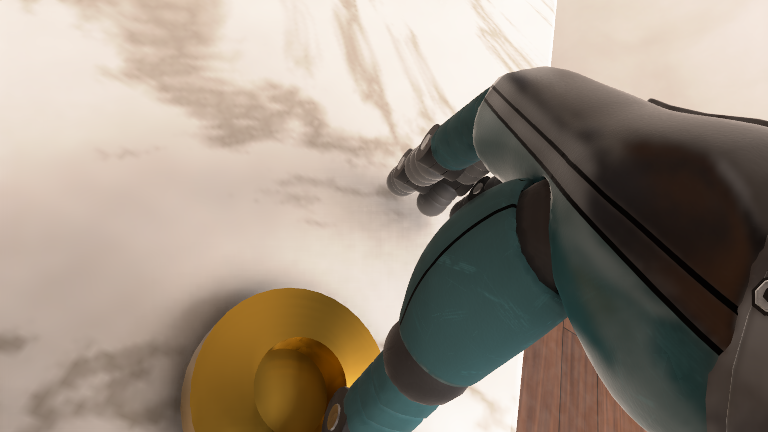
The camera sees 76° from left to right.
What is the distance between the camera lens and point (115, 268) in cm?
16.0

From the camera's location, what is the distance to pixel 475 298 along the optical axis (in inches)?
3.63

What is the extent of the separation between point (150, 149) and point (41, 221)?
0.04m

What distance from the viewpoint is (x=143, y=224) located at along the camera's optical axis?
0.17m

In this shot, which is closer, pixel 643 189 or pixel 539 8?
pixel 643 189

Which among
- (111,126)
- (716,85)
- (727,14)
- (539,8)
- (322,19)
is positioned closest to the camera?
(111,126)

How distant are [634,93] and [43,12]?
196.3 cm

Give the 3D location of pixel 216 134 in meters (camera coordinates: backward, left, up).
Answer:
(-0.203, 0.069, 0.034)

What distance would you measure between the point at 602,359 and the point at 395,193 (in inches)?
5.97

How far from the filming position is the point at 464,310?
9.4 centimetres

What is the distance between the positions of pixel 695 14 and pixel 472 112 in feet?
5.93

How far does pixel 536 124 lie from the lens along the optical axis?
100 millimetres

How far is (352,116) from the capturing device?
249 millimetres

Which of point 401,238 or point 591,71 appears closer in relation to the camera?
point 401,238

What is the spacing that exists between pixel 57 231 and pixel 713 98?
2.07 metres

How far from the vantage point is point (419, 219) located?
9.49 inches

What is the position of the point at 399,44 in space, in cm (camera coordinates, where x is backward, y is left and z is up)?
(-29.9, -0.9, 10.4)

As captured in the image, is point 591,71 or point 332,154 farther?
point 591,71

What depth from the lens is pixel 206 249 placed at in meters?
0.18

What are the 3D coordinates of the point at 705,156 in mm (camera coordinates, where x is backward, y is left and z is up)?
(-63, -41, 8)

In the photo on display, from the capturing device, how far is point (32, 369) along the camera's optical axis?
0.452 feet

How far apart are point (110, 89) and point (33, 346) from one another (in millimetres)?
98

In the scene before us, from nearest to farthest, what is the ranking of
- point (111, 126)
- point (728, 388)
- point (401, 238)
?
point (728, 388) → point (111, 126) → point (401, 238)
